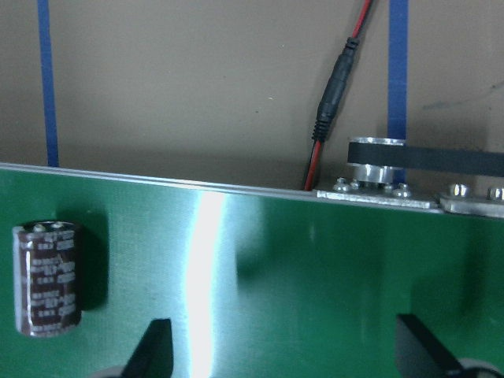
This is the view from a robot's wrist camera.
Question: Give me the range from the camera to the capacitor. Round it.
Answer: 17 cm

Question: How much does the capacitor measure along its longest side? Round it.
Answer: 6 cm

